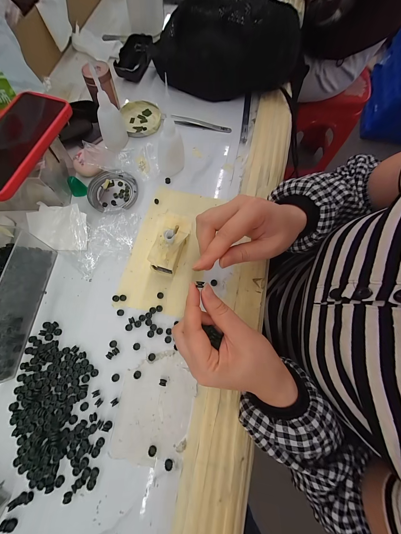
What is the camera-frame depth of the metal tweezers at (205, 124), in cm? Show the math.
Edges: (172, 118), (231, 131)
True size parallel to the image plane ≈ 10.9 cm
Apparent size = √((231 - 172)² + (131 - 118)²) = 60 px
Focal length ≈ 200 px
Depth = focal length · true size / apparent size = 200 · 10.9 / 60 = 36.3 cm
